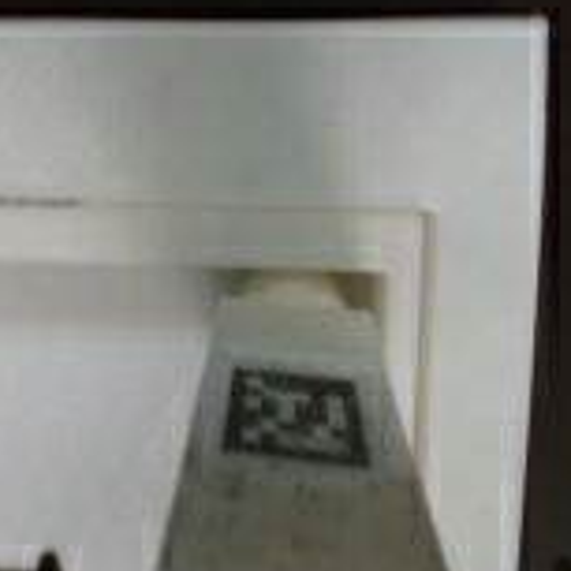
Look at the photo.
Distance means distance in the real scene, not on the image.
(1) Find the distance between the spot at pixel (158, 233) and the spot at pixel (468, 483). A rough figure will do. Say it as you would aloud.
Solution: Seven centimetres
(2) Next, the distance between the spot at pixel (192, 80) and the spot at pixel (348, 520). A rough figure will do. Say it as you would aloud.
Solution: Six centimetres
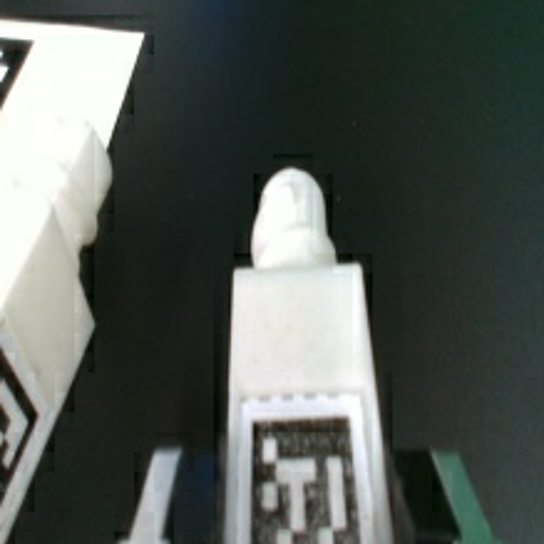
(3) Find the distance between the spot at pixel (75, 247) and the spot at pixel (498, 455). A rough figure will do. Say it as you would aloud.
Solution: Twelve centimetres
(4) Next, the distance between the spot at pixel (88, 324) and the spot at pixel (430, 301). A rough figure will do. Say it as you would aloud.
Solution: Ten centimetres
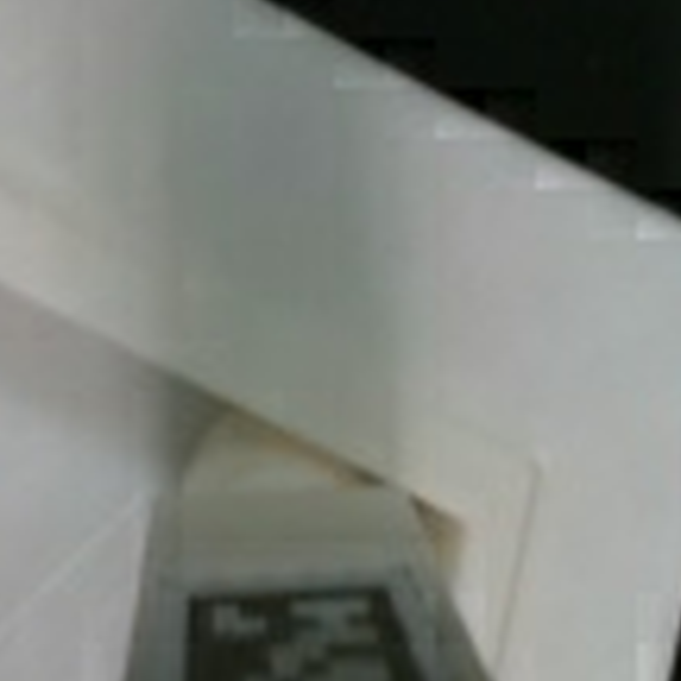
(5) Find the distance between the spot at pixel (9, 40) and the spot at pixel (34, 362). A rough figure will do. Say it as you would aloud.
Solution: Three centimetres
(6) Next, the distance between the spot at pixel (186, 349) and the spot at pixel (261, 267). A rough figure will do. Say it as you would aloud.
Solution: One centimetre
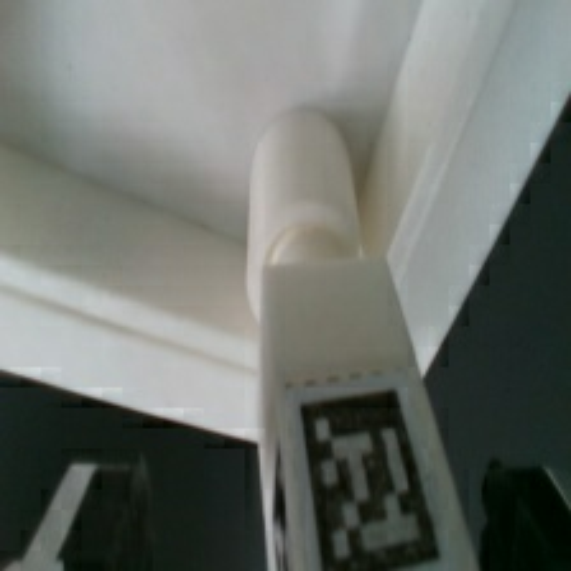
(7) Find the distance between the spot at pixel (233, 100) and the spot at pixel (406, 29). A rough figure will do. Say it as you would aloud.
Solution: Five centimetres
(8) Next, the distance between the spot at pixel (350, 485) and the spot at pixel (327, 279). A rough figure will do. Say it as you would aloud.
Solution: Three centimetres
